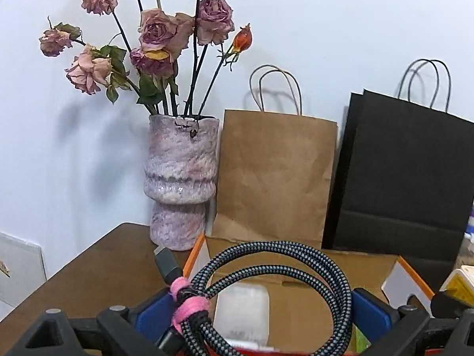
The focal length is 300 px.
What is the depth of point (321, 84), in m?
0.509
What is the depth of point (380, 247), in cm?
48.0
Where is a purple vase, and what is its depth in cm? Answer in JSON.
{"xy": [181, 167], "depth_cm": 45.7}
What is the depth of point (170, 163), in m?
0.453
